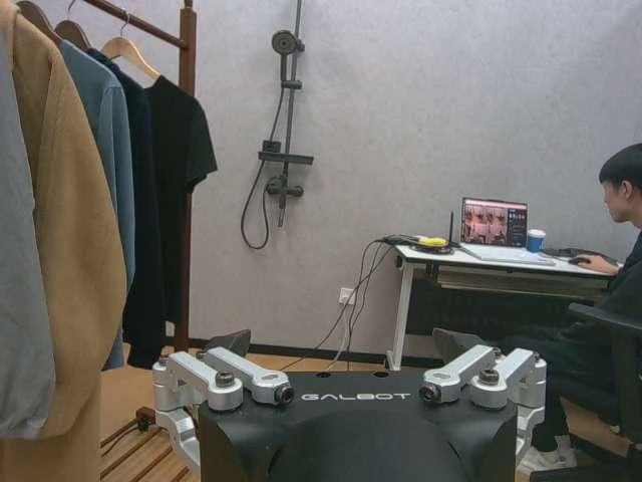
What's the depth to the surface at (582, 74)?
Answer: It's about 1.757 m away.
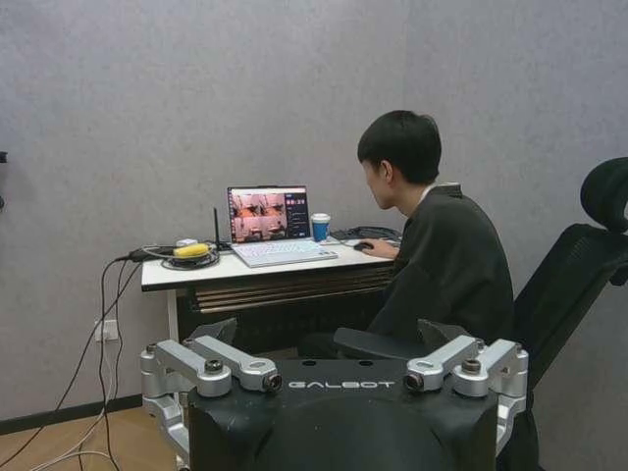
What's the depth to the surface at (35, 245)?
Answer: It's about 1.219 m away.
